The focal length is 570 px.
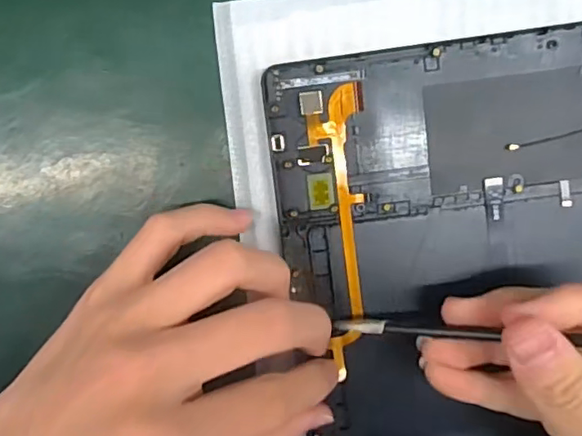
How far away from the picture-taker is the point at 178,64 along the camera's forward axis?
23.4 centimetres

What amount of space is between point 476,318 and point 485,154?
0.069 m

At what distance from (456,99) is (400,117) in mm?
23

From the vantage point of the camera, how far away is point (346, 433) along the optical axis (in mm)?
255

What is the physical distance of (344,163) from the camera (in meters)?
0.238

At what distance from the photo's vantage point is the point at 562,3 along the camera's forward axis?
231 mm

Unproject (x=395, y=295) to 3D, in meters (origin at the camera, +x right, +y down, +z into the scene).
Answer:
(0.045, 0.034, 0.247)

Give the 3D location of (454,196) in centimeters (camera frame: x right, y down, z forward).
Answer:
(6.8, -0.9, 24.2)

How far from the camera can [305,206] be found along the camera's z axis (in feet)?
0.788

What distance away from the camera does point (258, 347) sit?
0.635 ft

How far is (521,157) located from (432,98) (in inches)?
1.74

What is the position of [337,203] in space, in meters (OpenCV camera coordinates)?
(0.019, -0.006, 0.240)

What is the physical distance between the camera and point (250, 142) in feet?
0.779

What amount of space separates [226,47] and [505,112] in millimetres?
117

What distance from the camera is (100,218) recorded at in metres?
0.242

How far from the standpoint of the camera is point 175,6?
0.230 meters

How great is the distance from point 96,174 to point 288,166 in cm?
8.3

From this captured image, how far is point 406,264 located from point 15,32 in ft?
0.633
